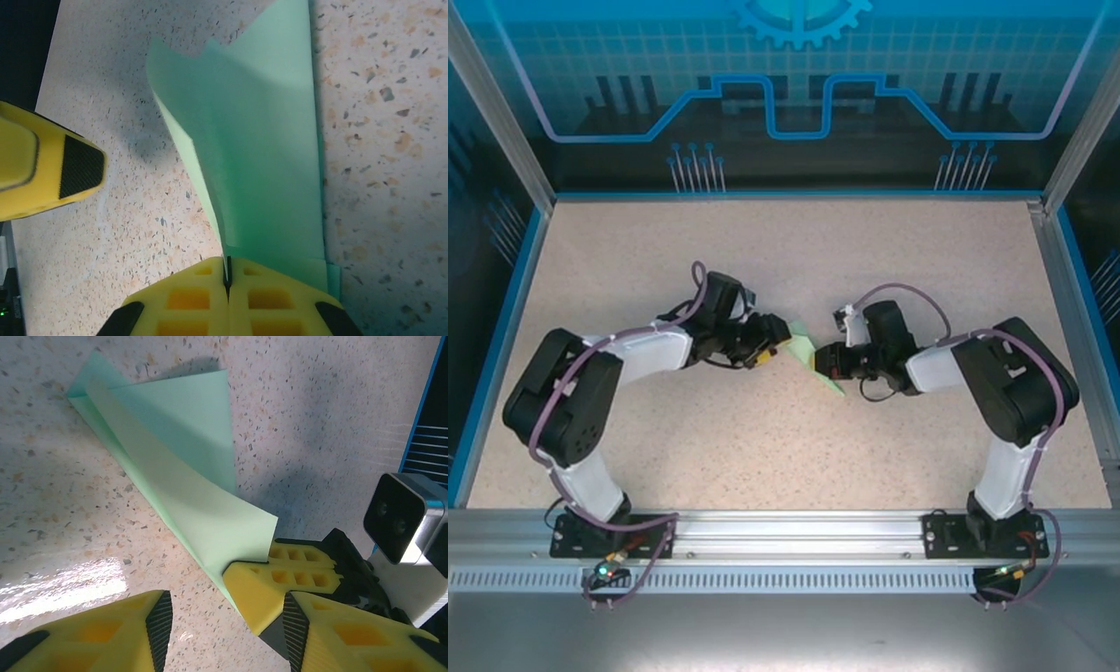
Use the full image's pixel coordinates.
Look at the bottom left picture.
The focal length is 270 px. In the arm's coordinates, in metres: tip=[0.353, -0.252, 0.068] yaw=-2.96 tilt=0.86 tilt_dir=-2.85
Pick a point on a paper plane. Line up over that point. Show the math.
Paper plane: at (175, 469)
Going straight down, the gripper lands at: (136, 546)
Error right in the picture ≈ 0.018 m
Error up in the picture ≈ 0.035 m
Picture right, in the arm's axes = (cos(yaw), sin(yaw)) = (cos(-2.96), sin(-2.96)) = (-0.984, -0.181)
Picture up, in the arm's axes = (-sin(yaw), cos(yaw)) = (0.181, -0.984)
Move = error right × picture right + error up × picture up = 0.018 × (-0.984, -0.181) + 0.035 × (0.181, -0.984) = (-0.011, -0.038) m
New position = tip + move = (0.353, -0.252) + (-0.011, -0.038) = (0.342, -0.290) m
Length of the move = √((-0.011)² + (-0.038)²) = 0.040 m
Lined up before moving (within 0.02 m)? 0.040 ≥ 0.02, so no
